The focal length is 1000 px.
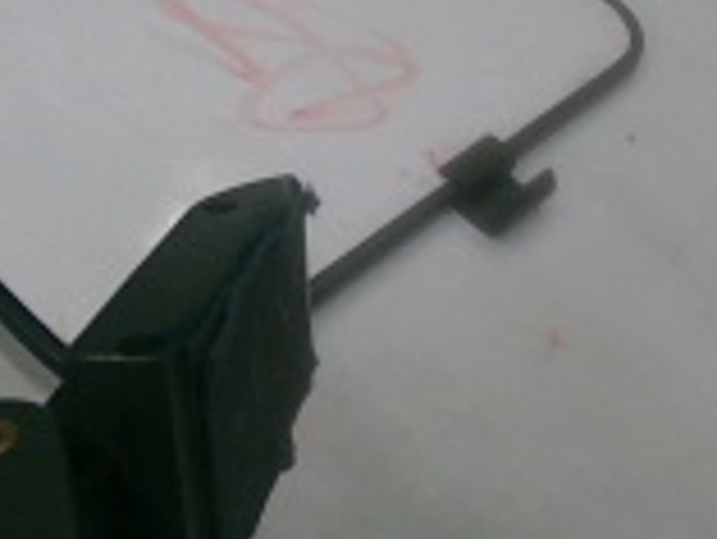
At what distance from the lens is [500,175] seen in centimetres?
20.4

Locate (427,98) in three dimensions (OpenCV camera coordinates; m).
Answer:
(0.015, -0.038, 0.217)

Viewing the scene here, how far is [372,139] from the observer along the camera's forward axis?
207 millimetres

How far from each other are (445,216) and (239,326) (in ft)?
0.397

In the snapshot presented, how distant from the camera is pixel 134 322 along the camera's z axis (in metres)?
0.078

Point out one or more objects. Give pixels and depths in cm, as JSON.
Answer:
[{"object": "red scribble", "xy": [262, 25], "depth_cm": 22.3}]

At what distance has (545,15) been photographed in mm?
241

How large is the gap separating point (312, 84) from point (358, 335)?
0.062 meters

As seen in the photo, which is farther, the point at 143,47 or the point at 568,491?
the point at 143,47

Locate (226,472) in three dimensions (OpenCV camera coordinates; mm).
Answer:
(-10, 16, 80)

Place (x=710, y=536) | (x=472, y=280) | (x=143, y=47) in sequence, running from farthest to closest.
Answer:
(x=143, y=47) > (x=472, y=280) > (x=710, y=536)

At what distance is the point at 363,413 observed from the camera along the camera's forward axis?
172mm

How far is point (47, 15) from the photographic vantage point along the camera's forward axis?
8.48 inches

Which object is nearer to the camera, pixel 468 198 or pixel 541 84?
pixel 468 198

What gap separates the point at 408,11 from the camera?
0.233 m

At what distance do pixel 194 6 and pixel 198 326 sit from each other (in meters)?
0.161

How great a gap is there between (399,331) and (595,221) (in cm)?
5.2

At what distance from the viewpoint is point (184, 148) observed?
0.653 ft
